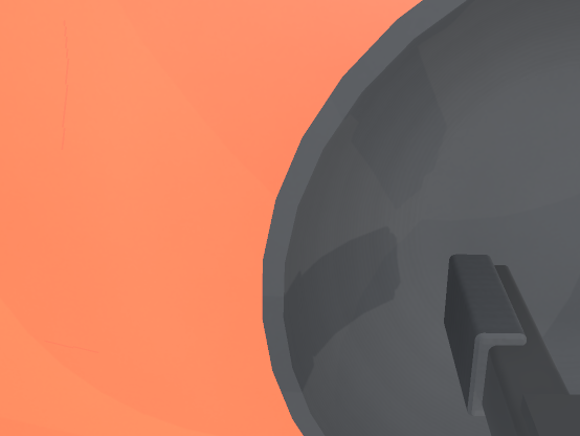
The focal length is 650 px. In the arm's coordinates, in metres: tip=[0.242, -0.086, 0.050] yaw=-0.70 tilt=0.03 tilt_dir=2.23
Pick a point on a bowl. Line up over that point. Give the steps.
Bowl: at (544, 173)
Spot straight below the gripper: (196, 238)
Offset right in the picture ≈ 0.062 m
Offset up in the picture ≈ 0.017 m
Picture right, in the arm's axes = (cos(yaw), sin(yaw)) = (cos(-0.70), sin(-0.70)) = (0.765, -0.644)
Picture up, in the arm's axes = (-sin(yaw), cos(yaw)) = (0.644, 0.765)
Move = offset right × picture right + offset up × picture up = 0.062 × (0.765, -0.644) + 0.017 × (0.644, 0.765) = (0.058, -0.027) m
Target = tip + move = (0.242, -0.086) + (0.058, -0.027) = (0.300, -0.113) m
Length of the move = √(0.058² + (-0.027)²) = 0.064 m
Already lined up (within 0.02 m)? 0.064 ≥ 0.02, so no
